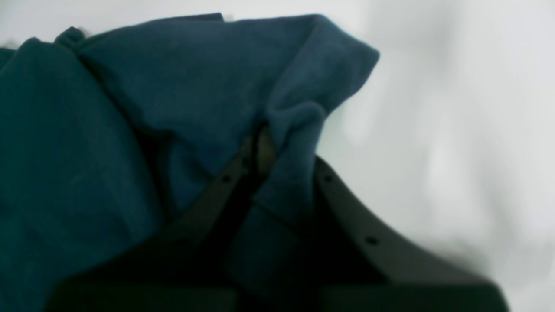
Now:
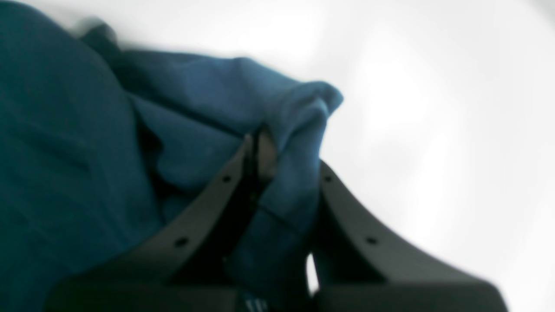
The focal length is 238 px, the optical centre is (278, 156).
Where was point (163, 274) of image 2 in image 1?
on the gripper
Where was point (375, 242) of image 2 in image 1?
on the gripper
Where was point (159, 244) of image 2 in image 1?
on the gripper
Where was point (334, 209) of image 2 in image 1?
on the gripper
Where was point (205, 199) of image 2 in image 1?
on the gripper
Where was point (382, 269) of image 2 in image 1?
on the gripper
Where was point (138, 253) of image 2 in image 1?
on the gripper
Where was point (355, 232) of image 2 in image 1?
on the gripper
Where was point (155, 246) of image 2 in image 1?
on the gripper
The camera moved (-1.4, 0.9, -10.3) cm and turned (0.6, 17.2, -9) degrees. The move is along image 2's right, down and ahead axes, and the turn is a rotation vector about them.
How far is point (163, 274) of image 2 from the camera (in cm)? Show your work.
Same point in image 1: it moves with the camera, so can't triangulate
Depth by eye ≈ 4.9 cm
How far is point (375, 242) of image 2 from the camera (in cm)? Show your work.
Same point in image 1: it moves with the camera, so can't triangulate
Depth by eye ≈ 5.9 cm
